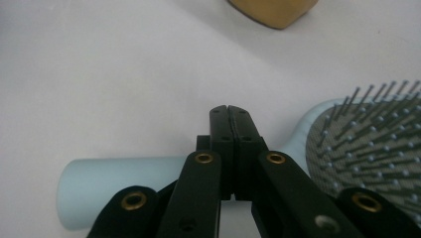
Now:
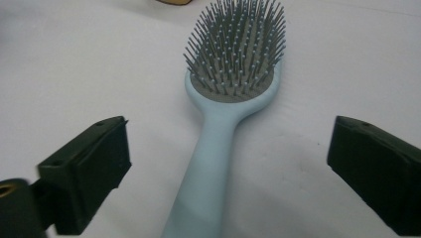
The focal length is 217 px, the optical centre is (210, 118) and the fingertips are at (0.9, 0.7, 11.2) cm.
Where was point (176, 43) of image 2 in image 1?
[273, 101]
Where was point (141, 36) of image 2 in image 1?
[219, 72]
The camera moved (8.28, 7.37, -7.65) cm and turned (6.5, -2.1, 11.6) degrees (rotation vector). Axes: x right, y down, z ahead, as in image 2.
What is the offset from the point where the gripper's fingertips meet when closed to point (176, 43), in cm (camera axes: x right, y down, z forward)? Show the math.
Match in image 1: (273, 101)
Lens distortion: small
Corrected for the turn = (273, 101) rotated by (-6.5, 2.1, -11.6) degrees = (279, 112)
Shift in x = 279 - 176 = 103 px
Pixels from centre = 279 - 210 = 69 px
Depth = (focal length · move right - pixels from centre · move ahead) / shift = (217 · 8.28 - 69 · (-7.65)) / 103 = (1796.76 - (-527.85)) / 103 = 2324.61 / 103 = 22.6 cm
Right of the camera ≈ -3.5 cm
Down from the camera ≈ -8.0 cm
Offset = (right, down, depth) - fingertips = (-3.5, -8.0, 22.6) - (0.9, 0.7, 11.2) = (-4.4, -8.7, 11.4) cm
Would closing now pinch that exact spot? no
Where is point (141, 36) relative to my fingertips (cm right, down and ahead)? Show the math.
Match in image 1: (219, 72)
Lens distortion: small
Corrected for the turn = (219, 72) rotated by (-6.5, 2.1, -11.6) degrees = (220, 95)
Shift in x = 220 - 141 = 79 px
Pixels from centre = 220 - 210 = 10 px
Depth = (focal length · move right - pixels from centre · move ahead) / shift = (217 · 8.28 - 10 · (-7.65)) / 79 = (1796.76 - (-76.5)) / 79 = 1873.26 / 79 = 23.7 cm
Right of the camera ≈ -7.6 cm
Down from the camera ≈ -9.2 cm
Offset = (right, down, depth) - fingertips = (-7.6, -9.2, 23.7) - (0.9, 0.7, 11.2) = (-8.5, -9.9, 12.5) cm
Would closing now pinch that exact spot? no
